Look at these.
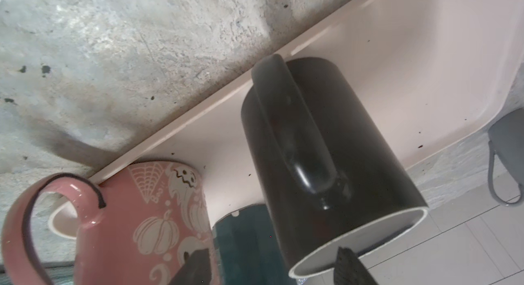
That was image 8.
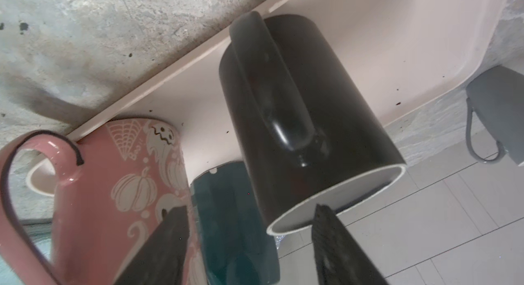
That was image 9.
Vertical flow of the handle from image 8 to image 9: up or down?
Up.

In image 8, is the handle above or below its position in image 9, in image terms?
Below.

